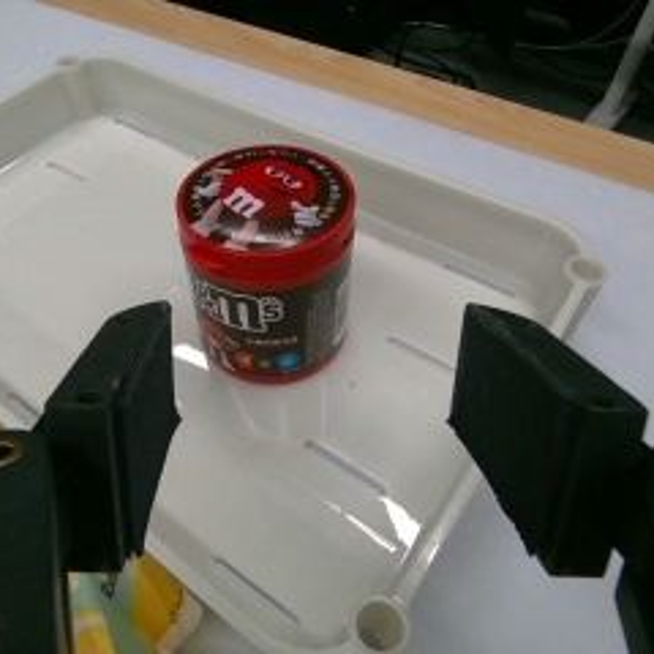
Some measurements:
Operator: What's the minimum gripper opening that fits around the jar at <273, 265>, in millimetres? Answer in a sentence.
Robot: Edge to edge, the jar at <273, 265> spans 58 mm.
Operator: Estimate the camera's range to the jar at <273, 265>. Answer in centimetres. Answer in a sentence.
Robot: The jar at <273, 265> is at a depth of 19.3 cm.
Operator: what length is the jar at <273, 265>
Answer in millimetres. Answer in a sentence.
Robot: A ruler laid along the jar at <273, 265> would read about 92 mm.
